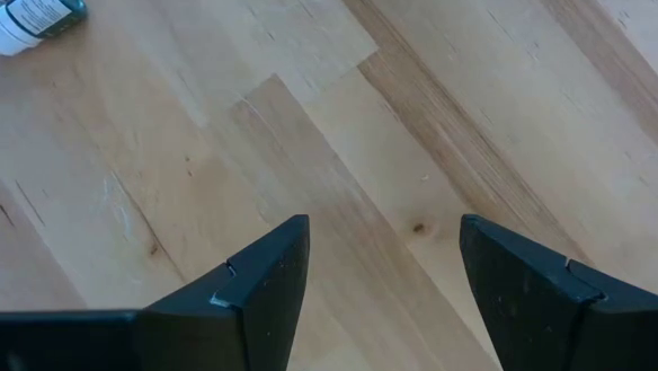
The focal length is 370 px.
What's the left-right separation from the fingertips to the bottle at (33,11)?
150 mm left.
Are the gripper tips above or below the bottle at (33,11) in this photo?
Below.
